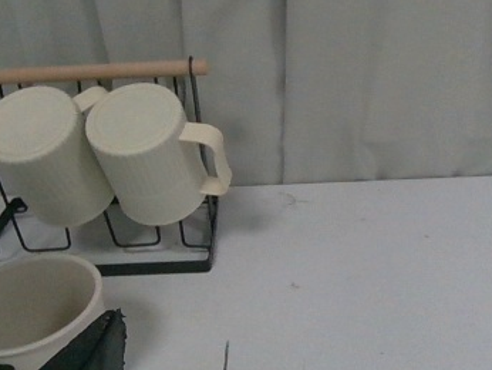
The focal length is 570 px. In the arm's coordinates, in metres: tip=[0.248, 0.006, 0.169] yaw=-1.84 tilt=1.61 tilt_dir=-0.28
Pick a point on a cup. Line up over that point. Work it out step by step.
Cup: at (145, 143)
Going straight down, the gripper lands: below the picture
Offset right in the picture ≈ -0.113 m
Offset up in the picture ≈ 0.303 m
Picture right, in the arm's axes = (cos(yaw), sin(yaw)) = (cos(-1.84), sin(-1.84)) = (-0.266, -0.964)
Picture up, in the arm's axes = (-sin(yaw), cos(yaw)) = (0.964, -0.266)
Move = offset right * picture right + offset up * picture up = -0.113 * (-0.266, -0.964) + 0.303 * (0.964, -0.266) = (0.322, 0.028) m
New position = tip + move = (0.248, 0.006) + (0.322, 0.028) = (0.570, 0.034) m
Length of the move = sqrt(0.322^2 + 0.028^2) = 0.323 m
Lined up already (within 0.02 m)? 0.323 >= 0.02, so no
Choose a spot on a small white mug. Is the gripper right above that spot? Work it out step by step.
Small white mug: at (27, 308)
Going straight down, the gripper lands: below the picture
Offset right in the picture ≈ -0.201 m
Offset up in the picture ≈ 0.242 m
Picture right, in the arm's axes = (cos(yaw), sin(yaw)) = (cos(-1.84), sin(-1.84)) = (-0.266, -0.964)
Picture up, in the arm's axes = (-sin(yaw), cos(yaw)) = (0.964, -0.266)
Move = offset right * picture right + offset up * picture up = -0.201 * (-0.266, -0.964) + 0.242 * (0.964, -0.266) = (0.287, 0.129) m
New position = tip + move = (0.248, 0.006) + (0.287, 0.129) = (0.535, 0.135) m
Length of the move = sqrt(0.287^2 + 0.129^2) = 0.315 m
Lined up (within 0.02 m)? 0.315 >= 0.02, so no
